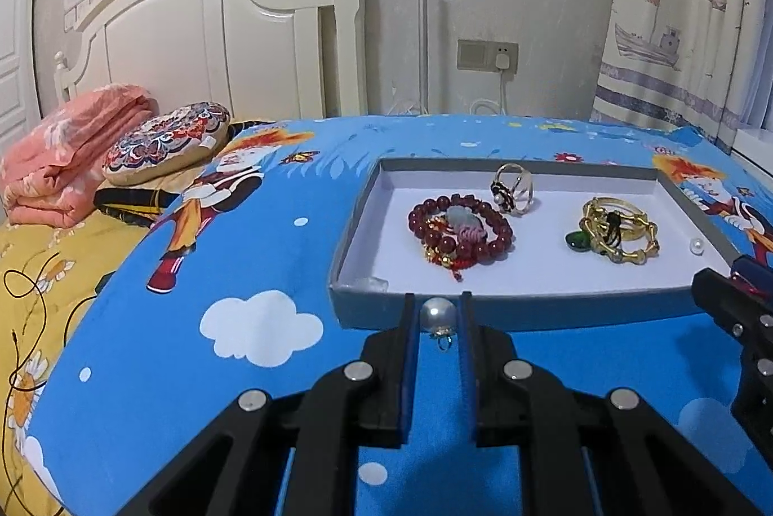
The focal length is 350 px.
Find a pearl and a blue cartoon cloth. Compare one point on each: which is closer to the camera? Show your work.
Pearl: at (438, 312), depth ≈ 11.3 cm
Blue cartoon cloth: at (219, 307), depth ≈ 19.6 cm
Comparison: 11.3 < 19.6
Answer: pearl
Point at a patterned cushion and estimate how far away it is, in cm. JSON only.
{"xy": [185, 137], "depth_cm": 59.0}
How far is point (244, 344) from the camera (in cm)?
17.4
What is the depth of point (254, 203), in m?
0.312
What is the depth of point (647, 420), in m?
0.053
